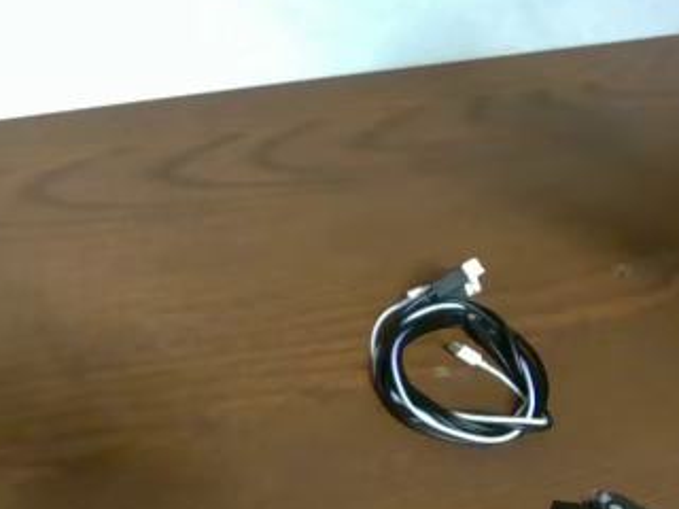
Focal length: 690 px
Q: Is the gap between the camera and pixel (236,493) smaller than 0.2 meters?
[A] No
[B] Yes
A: [A] No
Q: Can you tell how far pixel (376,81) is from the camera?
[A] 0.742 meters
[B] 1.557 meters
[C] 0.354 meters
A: [A] 0.742 meters
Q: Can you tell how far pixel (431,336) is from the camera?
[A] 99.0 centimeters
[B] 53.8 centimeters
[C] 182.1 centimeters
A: [B] 53.8 centimeters
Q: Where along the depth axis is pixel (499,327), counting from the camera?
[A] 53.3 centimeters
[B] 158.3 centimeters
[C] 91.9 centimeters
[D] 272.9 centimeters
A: [A] 53.3 centimeters
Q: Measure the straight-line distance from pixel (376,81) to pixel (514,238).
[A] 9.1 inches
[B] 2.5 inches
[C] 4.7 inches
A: [A] 9.1 inches
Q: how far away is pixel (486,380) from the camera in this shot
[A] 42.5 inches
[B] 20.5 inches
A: [B] 20.5 inches
